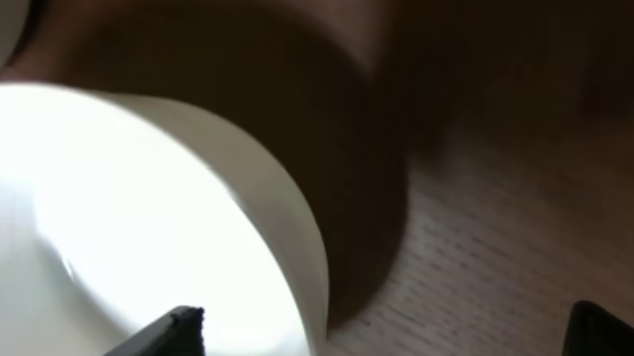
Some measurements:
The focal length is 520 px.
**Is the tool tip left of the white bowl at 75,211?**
No

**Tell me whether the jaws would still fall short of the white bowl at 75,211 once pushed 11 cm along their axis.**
No

